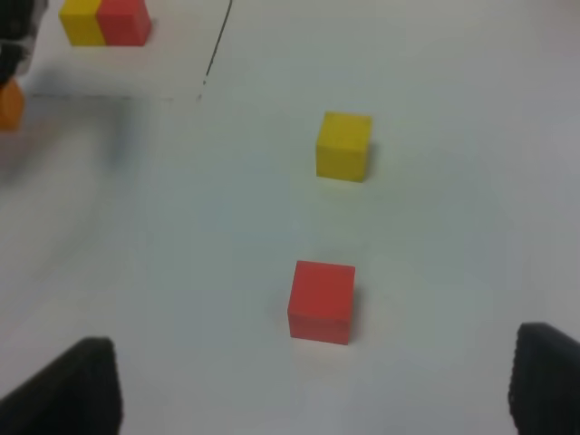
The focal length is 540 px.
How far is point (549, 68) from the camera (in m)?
0.547
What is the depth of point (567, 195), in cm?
44.5
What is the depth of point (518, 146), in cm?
48.2
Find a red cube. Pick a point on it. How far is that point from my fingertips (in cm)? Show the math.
Where the fingertips would meet: pixel (309, 361), depth ≈ 12.0 cm
Red cube: pixel (323, 302), depth ≈ 35.6 cm
Ahead = object depth − fingertip depth = 35.6 − 12.0 = 23.6 cm
Right of the fingertips ≈ 1.8 cm
Down from the fingertips ≈ 2.2 cm
Total distance = √(ahead² + right² + down²) = √(23.6² + 1.8² + 2.2²) = 23.8 cm
